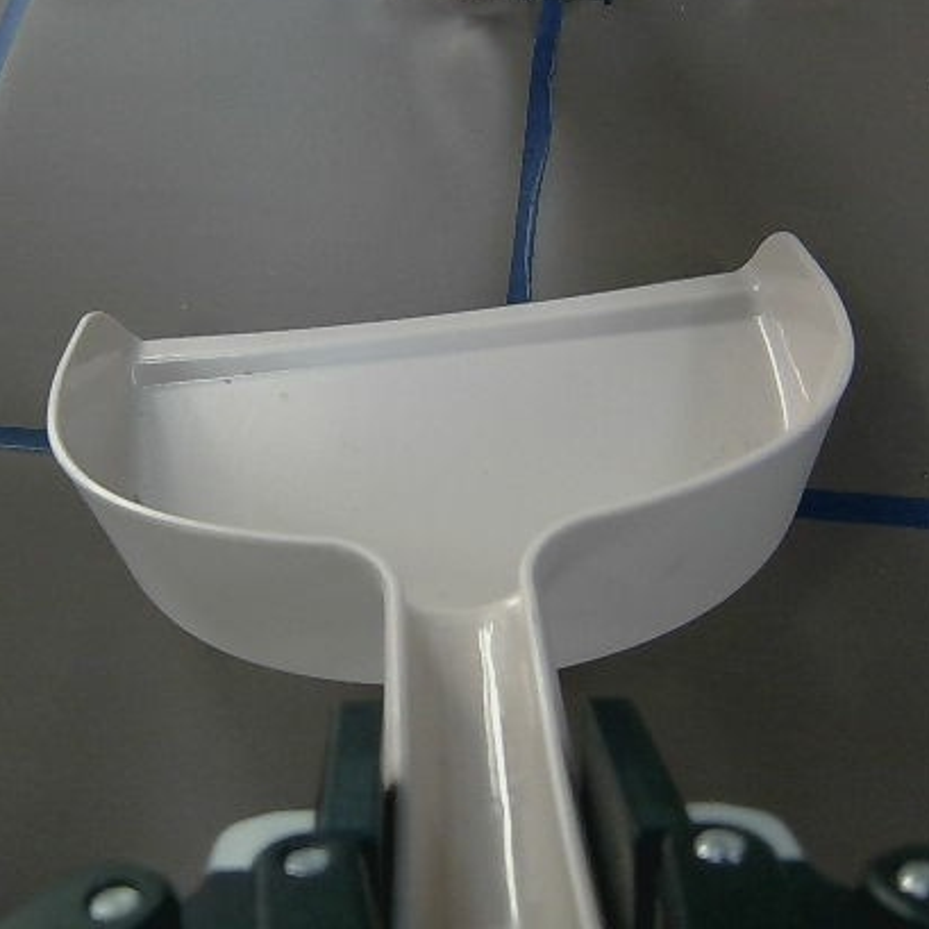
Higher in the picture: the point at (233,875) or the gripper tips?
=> In the picture, the gripper tips appear higher than the point at (233,875).
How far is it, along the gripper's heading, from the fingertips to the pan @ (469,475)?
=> Looks like 11.1 cm.
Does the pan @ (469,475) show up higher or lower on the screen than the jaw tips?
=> In the camera image, the pan @ (469,475) appears higher than the jaw tips.
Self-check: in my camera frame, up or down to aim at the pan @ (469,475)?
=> Head up to aim at the pan @ (469,475).
